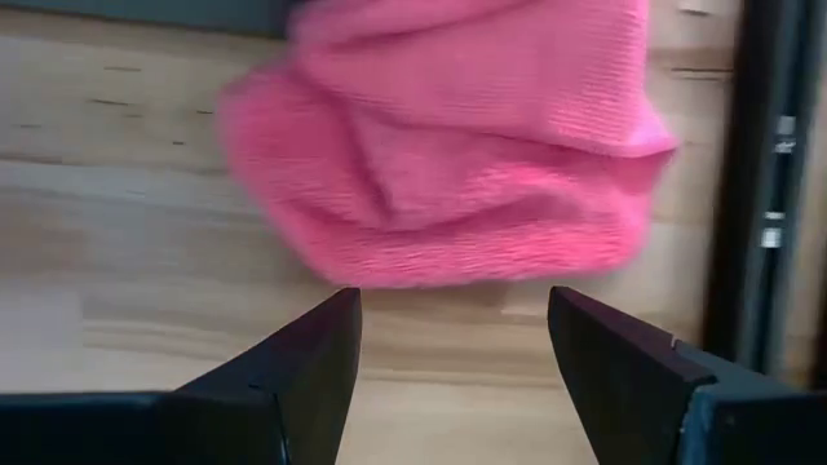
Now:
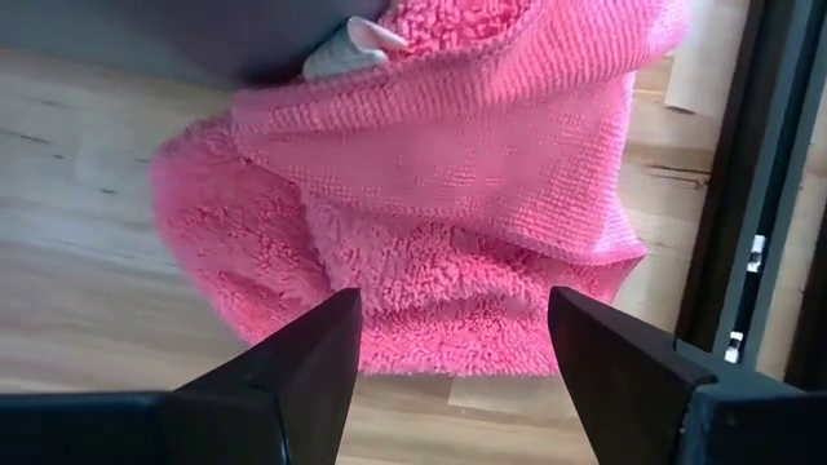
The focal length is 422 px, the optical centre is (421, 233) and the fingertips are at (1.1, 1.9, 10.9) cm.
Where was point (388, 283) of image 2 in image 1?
[438, 194]
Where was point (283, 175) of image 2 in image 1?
[339, 95]
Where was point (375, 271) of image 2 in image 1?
[425, 184]
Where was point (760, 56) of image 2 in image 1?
out of view
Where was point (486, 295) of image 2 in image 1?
[531, 197]
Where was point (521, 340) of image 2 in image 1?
[569, 240]
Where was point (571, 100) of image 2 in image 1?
out of view
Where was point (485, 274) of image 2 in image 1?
[527, 177]
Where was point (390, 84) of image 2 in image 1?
out of view
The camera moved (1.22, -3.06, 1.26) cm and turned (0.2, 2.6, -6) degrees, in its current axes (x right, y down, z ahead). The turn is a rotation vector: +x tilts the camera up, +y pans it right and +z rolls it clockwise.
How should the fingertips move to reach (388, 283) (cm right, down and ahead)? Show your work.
Same point in image 1: (438, 194)
Lens distortion: small
Without the rotation = (438, 194) rotated by (-0.2, -2.6, 6) degrees = (423, 197)
Disparity in y = 197 - 283 = -86 px
Pixels from centre = 197 - 233 = -36 px
Depth = (focal length * move down - pixels from centre * move ahead) / disparity = (422 * (-3.06) - (-36) * 1.26) / (-86) = (-1291.32 - (-45.36)) / (-86) = -1245.96 / (-86) = 14.5 cm
Right of the camera = (x - centre x) * depth / focal length = (388 - 421) * 14.5 / 422 = -1.1 cm
Down from the camera = (y - centre y) * depth / focal length = (283 - 233) * 14.5 / 422 = 1.7 cm
Offset = (right, down, depth) - fingertips = (-1.1, 1.7, 14.5) - (1.1, 1.9, 10.9) = (-2.2, -0.2, 3.6) cm
Between the fingers? no
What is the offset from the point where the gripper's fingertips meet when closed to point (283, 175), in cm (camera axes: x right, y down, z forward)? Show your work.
Same point in image 1: (339, 95)
Lens distortion: small
Without the rotation = (339, 95) rotated by (-0.2, -2.6, 6) degrees = (334, 86)
Disparity in y = 86 - 175 = -89 px
Pixels from centre = 86 - 233 = -147 px
Depth = (focal length * move down - pixels from centre * move ahead) / disparity = (422 * (-3.06) - (-147) * 1.26) / (-89) = (-1291.32 - (-185.22)) / (-89) = -1106.1 / (-89) = 12.4 cm
Right of the camera = (x - centre x) * depth / focal length = (283 - 421) * 12.4 / 422 = -4.1 cm
Down from the camera = (y - centre y) * depth / focal length = (175 - 233) * 12.4 / 422 = -1.7 cm
Offset = (right, down, depth) - fingertips = (-4.1, -1.7, 12.4) - (1.1, 1.9, 10.9) = (-5.2, -3.6, 1.5) cm
Between the fingers? no
